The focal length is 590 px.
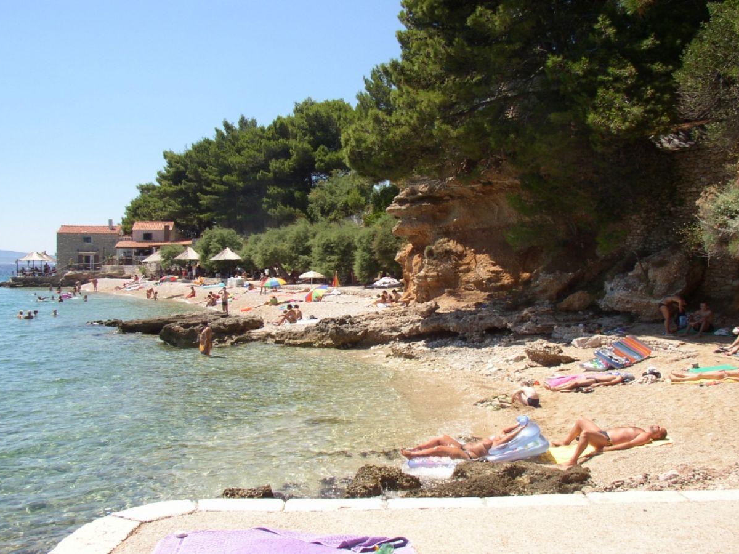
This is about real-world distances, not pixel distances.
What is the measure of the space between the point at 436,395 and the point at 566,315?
5.89 meters

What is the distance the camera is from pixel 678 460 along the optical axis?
659 cm

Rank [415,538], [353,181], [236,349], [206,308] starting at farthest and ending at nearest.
[353,181] > [206,308] > [236,349] > [415,538]

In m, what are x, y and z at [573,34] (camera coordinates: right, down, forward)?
(5.63, -6.70, 16.42)

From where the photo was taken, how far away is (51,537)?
619 cm

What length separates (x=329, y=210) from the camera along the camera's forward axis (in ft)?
158

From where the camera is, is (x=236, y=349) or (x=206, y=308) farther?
(x=206, y=308)

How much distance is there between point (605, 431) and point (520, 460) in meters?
1.13

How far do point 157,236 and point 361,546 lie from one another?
67.6 m

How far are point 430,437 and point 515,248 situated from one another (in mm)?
10872

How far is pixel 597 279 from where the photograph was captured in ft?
56.0

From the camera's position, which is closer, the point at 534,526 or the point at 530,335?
the point at 534,526

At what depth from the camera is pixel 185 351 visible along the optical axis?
19316 mm

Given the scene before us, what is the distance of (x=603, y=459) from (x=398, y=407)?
4.73 meters

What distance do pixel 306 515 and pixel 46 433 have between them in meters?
7.32

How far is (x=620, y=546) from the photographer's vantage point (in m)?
4.26

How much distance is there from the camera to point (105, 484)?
25.1 ft

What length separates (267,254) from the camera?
4531 centimetres

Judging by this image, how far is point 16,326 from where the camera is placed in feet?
97.1

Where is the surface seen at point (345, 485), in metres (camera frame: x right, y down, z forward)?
(-0.30, 2.58, 7.35)

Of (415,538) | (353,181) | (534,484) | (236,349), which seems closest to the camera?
(415,538)

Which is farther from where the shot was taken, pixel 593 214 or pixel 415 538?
pixel 593 214

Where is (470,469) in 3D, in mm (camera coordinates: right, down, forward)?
(1148, 2179, 6731)
